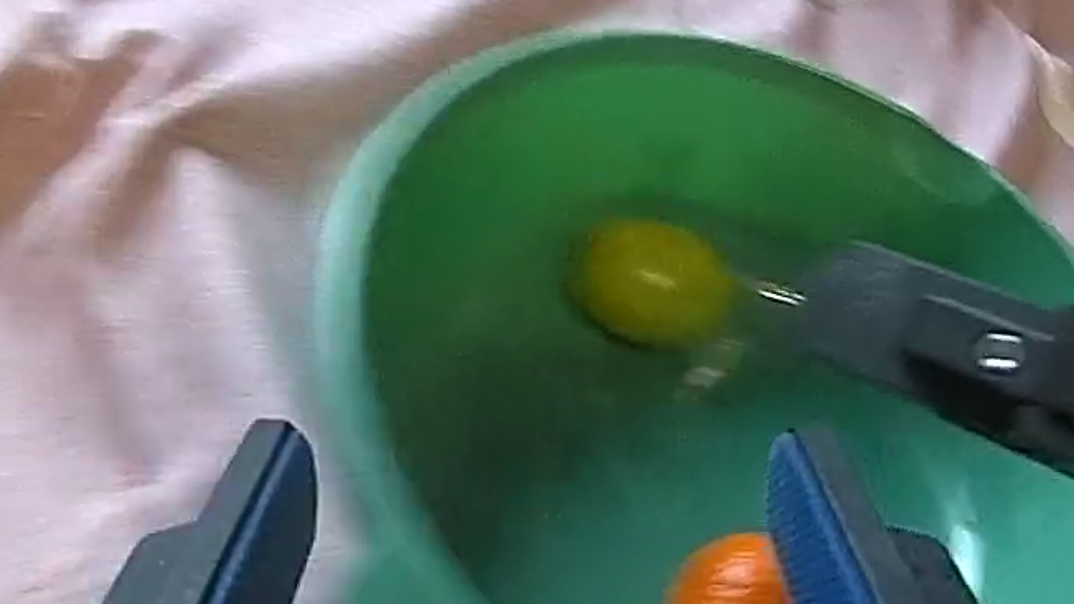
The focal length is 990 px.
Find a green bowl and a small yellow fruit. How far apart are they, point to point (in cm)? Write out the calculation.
Green bowl: pixel (537, 476), depth ≈ 24.1 cm
Small yellow fruit: pixel (644, 280), depth ≈ 27.3 cm
Gap across the image ≈ 5.6 cm
Depth gap = 27.3 - 24.1 = 3.2 cm
Straight-line distance = √(gap across the image² + depth gap²) = √(5.6² + 3.2²) = 6.4 cm
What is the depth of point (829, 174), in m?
0.285
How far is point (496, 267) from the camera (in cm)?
26.4
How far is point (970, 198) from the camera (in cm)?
26.8
